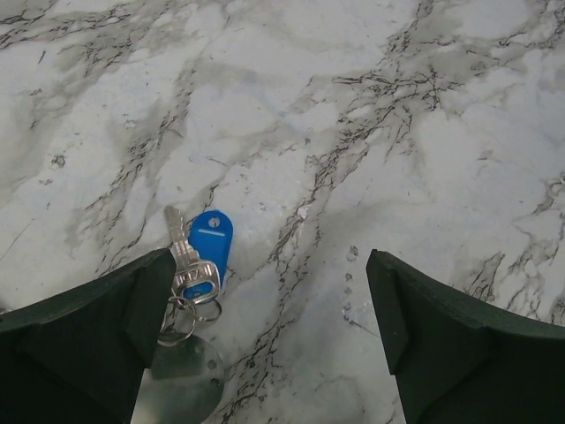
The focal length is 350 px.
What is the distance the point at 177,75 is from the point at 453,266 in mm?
203

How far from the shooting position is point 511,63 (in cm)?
26.2

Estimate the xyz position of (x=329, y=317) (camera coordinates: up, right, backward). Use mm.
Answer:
(-55, 24, -186)

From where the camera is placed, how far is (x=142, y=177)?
18.7 cm

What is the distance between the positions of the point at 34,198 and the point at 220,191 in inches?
3.69

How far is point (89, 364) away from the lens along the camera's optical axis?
91 millimetres

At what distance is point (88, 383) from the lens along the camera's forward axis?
0.296ft

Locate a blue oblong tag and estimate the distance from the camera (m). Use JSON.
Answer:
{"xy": [213, 237], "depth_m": 0.184}

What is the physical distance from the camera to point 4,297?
16.1 cm

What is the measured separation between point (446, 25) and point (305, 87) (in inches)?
5.18

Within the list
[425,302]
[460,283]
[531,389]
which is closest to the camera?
[531,389]

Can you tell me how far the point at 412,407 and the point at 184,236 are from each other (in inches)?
5.12

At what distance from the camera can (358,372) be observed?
182mm

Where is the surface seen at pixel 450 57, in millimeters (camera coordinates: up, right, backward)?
(116, 121, -252)

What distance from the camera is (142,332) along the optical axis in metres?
0.123

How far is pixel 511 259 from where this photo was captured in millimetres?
217

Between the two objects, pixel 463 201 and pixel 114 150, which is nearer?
pixel 114 150

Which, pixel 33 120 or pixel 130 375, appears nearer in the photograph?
pixel 130 375

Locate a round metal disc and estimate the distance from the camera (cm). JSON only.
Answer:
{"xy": [181, 382], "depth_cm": 16.4}
